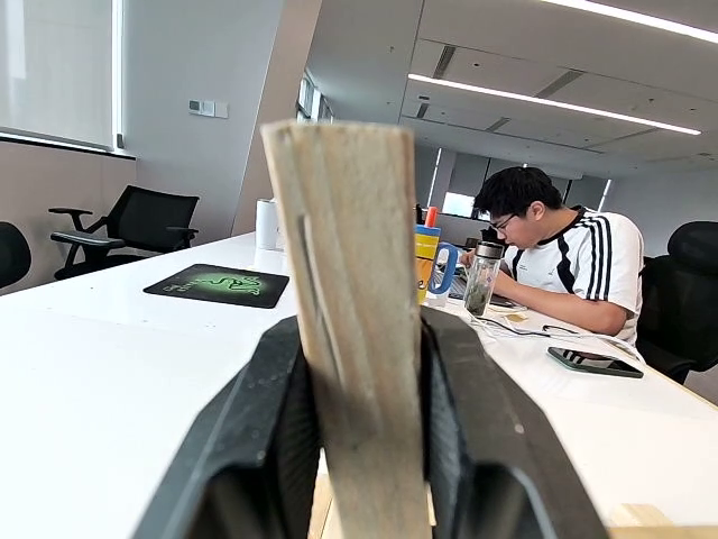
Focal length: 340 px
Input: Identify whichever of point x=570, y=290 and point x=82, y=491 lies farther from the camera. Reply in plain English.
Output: Point x=570, y=290, by depth.
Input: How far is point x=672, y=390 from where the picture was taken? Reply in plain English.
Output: 59.1 cm or so.
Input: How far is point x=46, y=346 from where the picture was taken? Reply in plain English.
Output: That's 39.4 cm.
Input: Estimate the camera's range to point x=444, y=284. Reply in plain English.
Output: 63.8 cm from the camera.
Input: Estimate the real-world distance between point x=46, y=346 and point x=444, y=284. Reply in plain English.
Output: Around 58.1 cm, point to point.
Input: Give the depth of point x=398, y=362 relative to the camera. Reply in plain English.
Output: Approximately 6.7 cm.
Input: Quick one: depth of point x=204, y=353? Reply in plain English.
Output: 44.5 cm.
